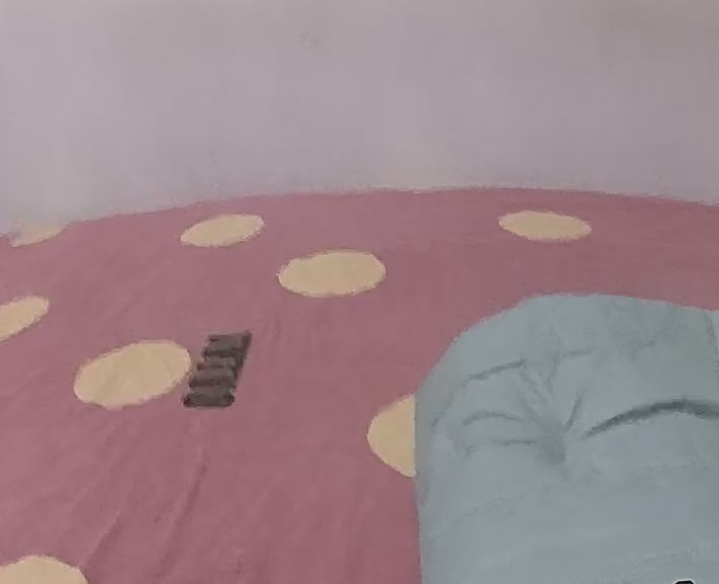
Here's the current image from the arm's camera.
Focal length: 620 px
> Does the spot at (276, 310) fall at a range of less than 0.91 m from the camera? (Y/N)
Y
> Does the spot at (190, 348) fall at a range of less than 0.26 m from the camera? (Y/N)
N
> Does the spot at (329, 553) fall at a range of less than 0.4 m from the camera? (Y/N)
Y
